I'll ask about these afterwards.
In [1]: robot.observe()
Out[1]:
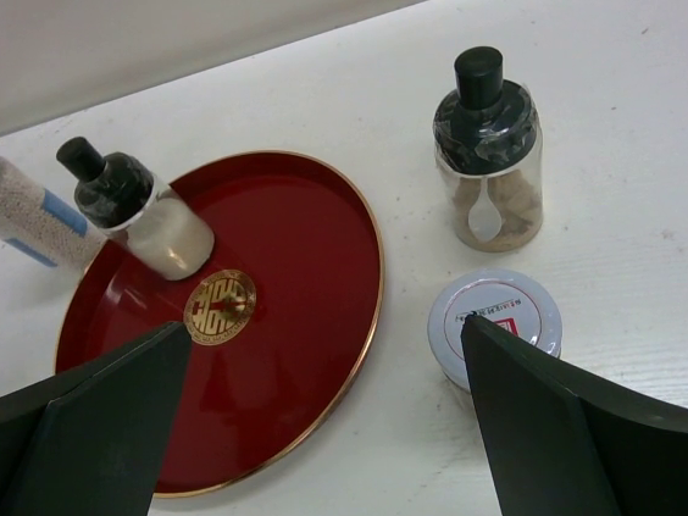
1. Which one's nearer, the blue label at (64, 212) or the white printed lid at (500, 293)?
The white printed lid.
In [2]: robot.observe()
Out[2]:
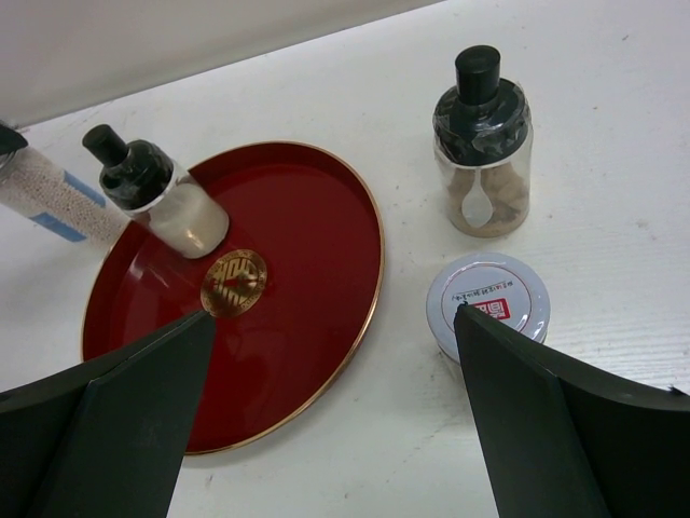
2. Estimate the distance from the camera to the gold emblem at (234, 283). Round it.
39 cm.
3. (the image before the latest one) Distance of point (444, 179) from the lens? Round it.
31 cm.
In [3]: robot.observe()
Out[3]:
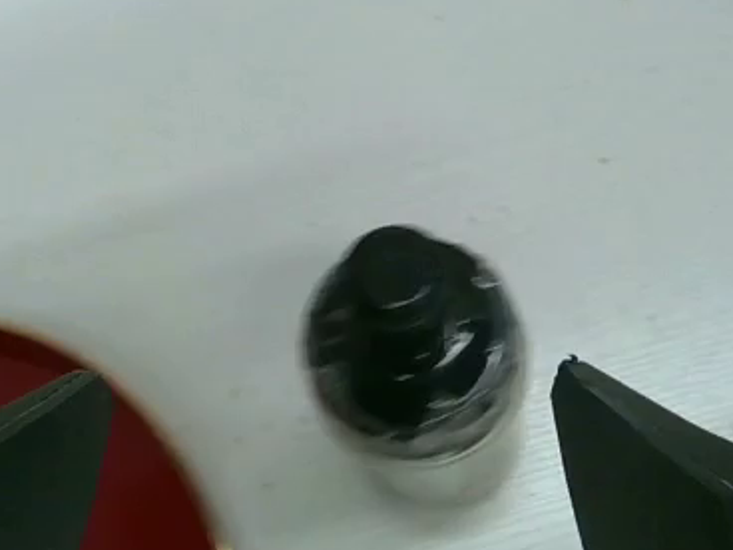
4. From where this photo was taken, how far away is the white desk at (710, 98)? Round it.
34 cm.
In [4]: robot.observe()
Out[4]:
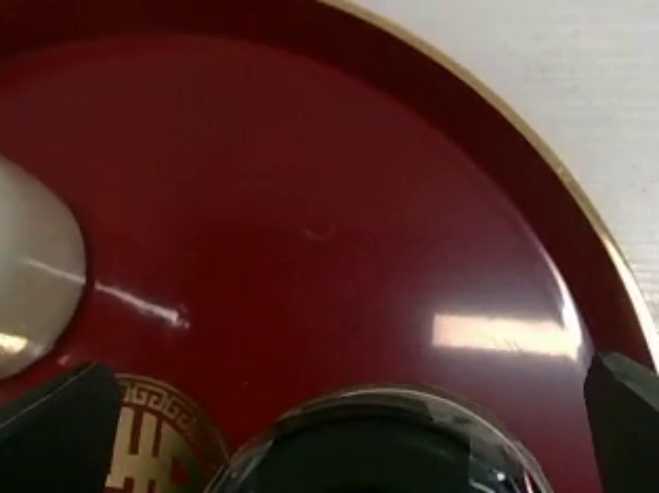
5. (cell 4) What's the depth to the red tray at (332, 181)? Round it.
24 cm.
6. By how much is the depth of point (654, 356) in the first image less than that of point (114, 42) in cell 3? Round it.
13 cm.
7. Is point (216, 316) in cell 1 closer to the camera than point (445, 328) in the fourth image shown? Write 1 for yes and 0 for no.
0
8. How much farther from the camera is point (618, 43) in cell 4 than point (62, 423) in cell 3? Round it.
12 cm.
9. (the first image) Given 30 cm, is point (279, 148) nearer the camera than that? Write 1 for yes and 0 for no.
0
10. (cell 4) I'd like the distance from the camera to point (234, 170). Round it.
25 cm.
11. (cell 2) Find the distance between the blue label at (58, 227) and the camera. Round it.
42 cm.
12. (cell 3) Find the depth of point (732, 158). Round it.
33 cm.
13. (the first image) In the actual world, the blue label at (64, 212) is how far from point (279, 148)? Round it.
21 cm.
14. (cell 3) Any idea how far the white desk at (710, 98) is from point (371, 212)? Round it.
15 cm.
